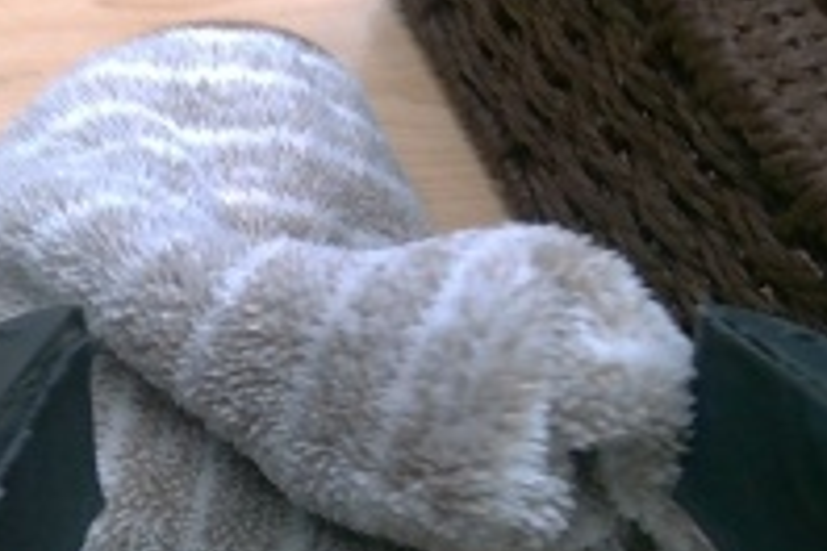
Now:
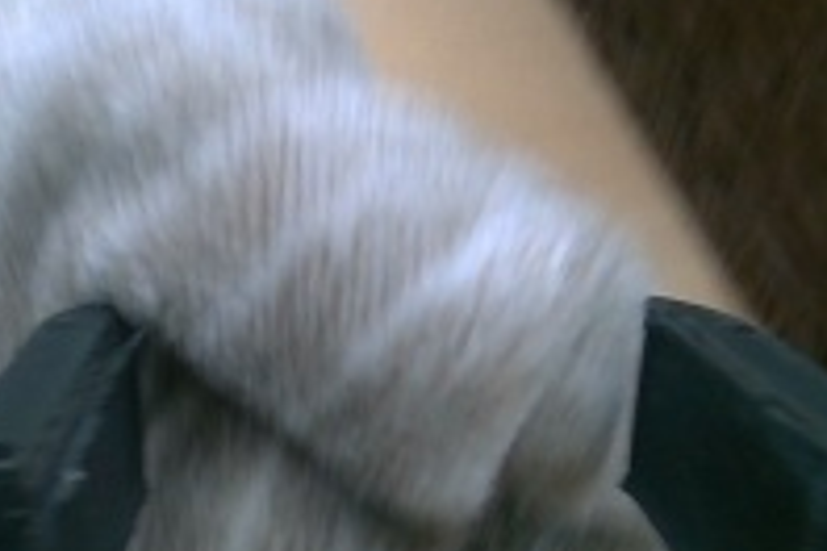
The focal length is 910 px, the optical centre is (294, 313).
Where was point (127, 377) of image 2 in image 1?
on the gripper
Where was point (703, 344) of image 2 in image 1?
on the gripper
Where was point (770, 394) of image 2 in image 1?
on the gripper
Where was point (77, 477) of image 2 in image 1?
on the gripper
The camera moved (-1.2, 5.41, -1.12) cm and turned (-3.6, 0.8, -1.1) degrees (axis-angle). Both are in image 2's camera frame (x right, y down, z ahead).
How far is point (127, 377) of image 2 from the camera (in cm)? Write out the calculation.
Match in image 1: it moves with the camera, so can't triangulate
Estimated depth ≈ 9.1 cm
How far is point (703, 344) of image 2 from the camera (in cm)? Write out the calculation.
Match in image 1: it moves with the camera, so can't triangulate
Estimated depth ≈ 8.8 cm
